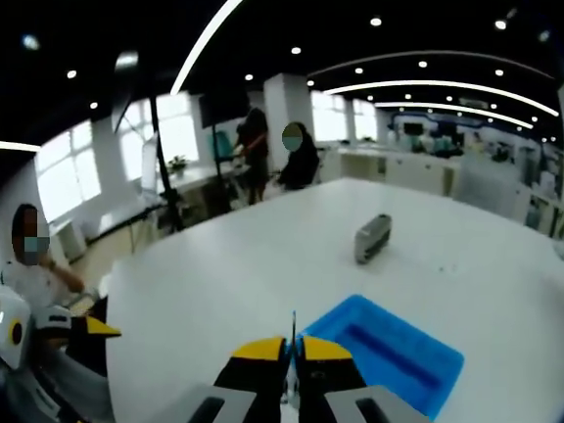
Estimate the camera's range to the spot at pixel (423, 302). 25 cm.
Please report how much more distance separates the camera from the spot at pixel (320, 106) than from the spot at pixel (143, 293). 447 cm.
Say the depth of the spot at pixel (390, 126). 511 cm.
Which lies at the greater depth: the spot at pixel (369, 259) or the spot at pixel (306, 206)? The spot at pixel (306, 206).
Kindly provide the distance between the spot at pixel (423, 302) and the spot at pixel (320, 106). 546 cm.
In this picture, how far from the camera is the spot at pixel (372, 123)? 550 cm.
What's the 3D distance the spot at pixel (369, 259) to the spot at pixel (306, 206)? 38 cm.
